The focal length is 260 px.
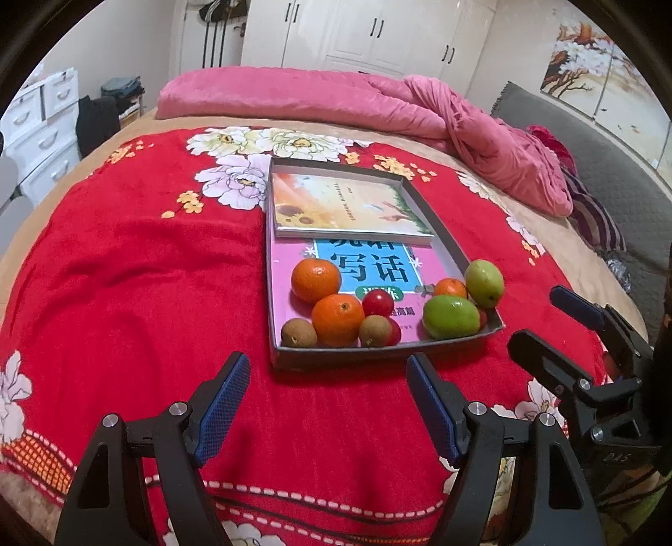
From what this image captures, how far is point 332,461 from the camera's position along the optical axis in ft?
0.486

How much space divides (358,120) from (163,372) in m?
0.744

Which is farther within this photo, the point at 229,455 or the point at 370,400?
the point at 370,400

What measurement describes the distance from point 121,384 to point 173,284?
107 mm

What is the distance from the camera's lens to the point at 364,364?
7.76 inches

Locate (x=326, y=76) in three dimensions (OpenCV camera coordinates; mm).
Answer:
(-18, -925, 854)

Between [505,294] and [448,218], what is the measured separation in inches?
6.04

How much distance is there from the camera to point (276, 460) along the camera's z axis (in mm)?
140

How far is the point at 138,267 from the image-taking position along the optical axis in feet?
0.680

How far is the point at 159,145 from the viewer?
351 mm

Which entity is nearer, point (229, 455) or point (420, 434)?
point (229, 455)

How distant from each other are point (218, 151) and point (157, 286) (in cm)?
27.6

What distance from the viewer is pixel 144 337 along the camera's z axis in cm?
16.3

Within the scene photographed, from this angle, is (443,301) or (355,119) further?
(355,119)

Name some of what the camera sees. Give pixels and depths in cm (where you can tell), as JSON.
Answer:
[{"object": "red flowery blanket", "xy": [125, 273], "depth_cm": 20.0}, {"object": "pink book", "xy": [290, 261]}, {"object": "flat grey tray", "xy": [444, 234], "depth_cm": 31.4}, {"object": "flower painting", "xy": [608, 80]}]

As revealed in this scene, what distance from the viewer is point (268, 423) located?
6.04 inches

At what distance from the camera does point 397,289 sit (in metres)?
0.258

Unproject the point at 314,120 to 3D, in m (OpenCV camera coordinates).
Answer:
(-0.045, -0.461, 0.607)
